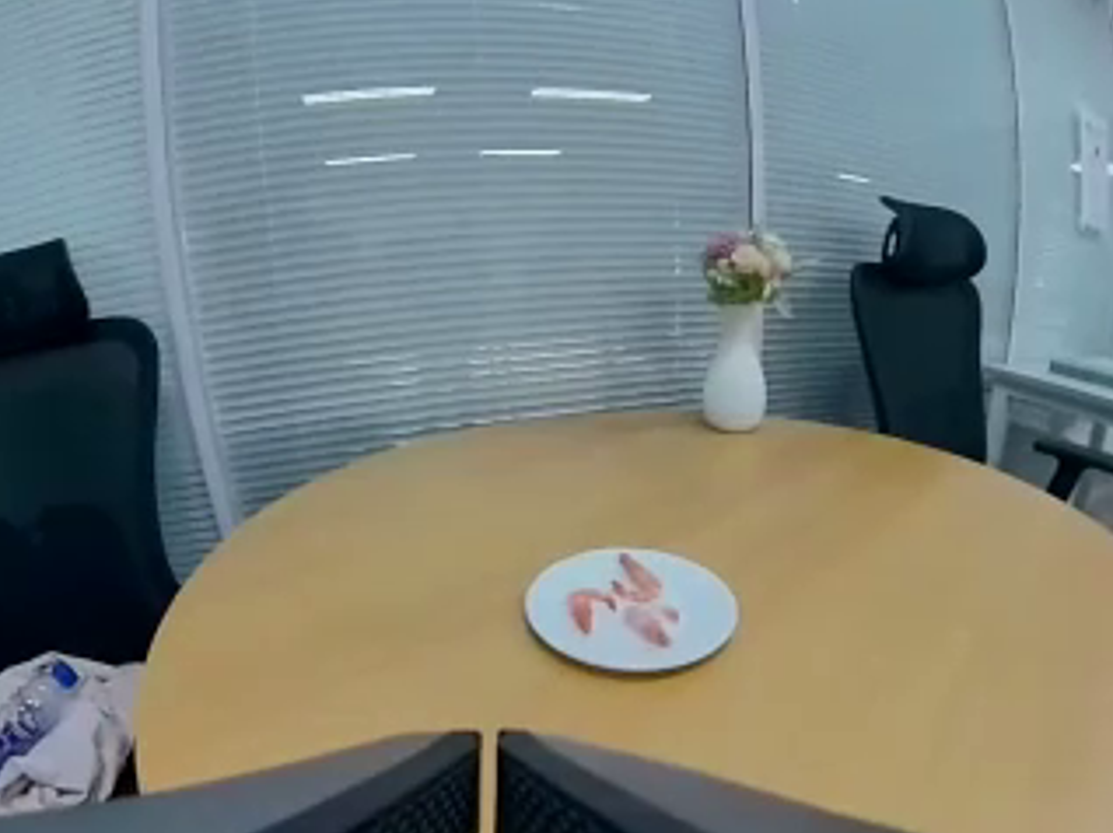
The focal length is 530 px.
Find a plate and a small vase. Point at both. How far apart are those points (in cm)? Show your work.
Plate: at (705, 610), depth ≈ 35.7 cm
Small vase: at (736, 372), depth ≈ 77.5 cm
Difference in the image plane ≈ 34.8 cm
Depth difference = 77.5 - 35.7 = 41.8 cm
Total distance = √(difference in the image plane² + depth difference²) = √(34.8² + 41.8²) = 54.4 cm
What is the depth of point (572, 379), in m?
1.00
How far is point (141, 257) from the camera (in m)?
0.78
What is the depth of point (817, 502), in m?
0.52
